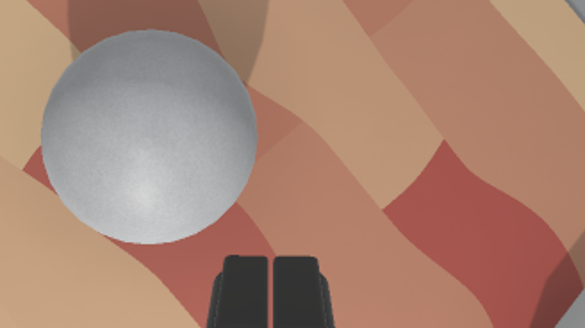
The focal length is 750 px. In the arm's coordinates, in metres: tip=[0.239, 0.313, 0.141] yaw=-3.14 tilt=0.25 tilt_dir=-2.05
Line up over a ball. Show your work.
Ball: at (148, 136)
Spot straight below the gripper: (230, 205)
Error right in the picture ≈ -0.023 m
Error up in the picture ≈ 0.023 m
Picture right, in the arm's axes = (cos(yaw), sin(yaw)) = (cos(-3.14), sin(-3.14)) = (-1.000, -0.002)
Picture up, in the arm's axes = (-sin(yaw), cos(yaw)) = (0.002, -1.000)
Move = error right × picture right + error up × picture up = -0.023 × (-1.000, -0.002) + 0.023 × (0.002, -1.000) = (0.023, -0.023) m
Goal = tip + move = (0.239, 0.313) + (0.023, -0.023) = (0.262, 0.290) m
Distance to move = √(0.023² + (-0.023)²) = 0.033 m
Already lined up (within 0.02 m)? 0.033 ≥ 0.02, so no
